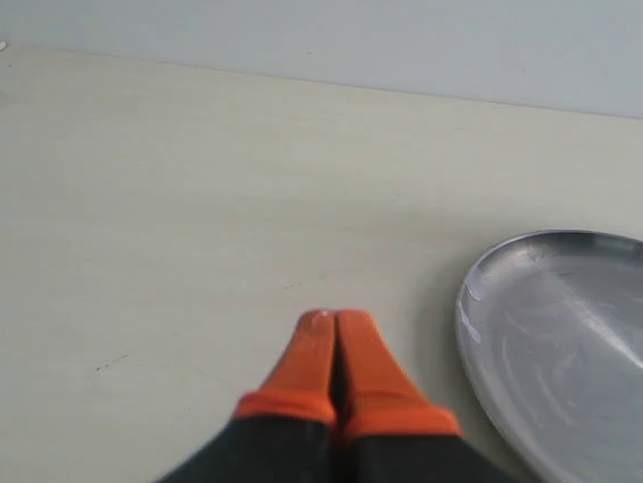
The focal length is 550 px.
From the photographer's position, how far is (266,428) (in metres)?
0.075

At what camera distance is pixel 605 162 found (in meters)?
0.561

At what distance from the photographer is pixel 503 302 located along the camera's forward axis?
374mm

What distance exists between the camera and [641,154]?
22.98 inches

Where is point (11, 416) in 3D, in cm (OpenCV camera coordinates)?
(-15.2, 8.6, 28.6)

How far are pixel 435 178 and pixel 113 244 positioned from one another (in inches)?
10.98

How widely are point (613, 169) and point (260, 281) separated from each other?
1.277 ft

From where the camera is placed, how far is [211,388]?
1.012 feet

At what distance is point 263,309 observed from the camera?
35.7cm

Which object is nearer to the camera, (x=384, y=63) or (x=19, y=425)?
(x=19, y=425)

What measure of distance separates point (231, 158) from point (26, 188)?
16.0 centimetres

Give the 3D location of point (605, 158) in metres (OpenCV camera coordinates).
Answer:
(0.293, -0.085, 0.568)

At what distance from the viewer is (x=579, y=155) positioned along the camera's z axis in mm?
567

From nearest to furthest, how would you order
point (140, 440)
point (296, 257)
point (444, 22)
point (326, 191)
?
1. point (140, 440)
2. point (296, 257)
3. point (326, 191)
4. point (444, 22)

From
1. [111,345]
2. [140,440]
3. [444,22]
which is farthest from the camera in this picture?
[444,22]

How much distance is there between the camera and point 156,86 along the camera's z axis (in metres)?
0.592

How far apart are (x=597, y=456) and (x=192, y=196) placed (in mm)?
322

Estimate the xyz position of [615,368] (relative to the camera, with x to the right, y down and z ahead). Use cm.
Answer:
(17.9, 7.7, 34.3)

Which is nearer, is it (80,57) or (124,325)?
(124,325)

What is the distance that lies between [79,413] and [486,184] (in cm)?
37.2

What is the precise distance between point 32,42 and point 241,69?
0.237m

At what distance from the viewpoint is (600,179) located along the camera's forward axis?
532mm

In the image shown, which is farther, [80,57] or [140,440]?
[80,57]
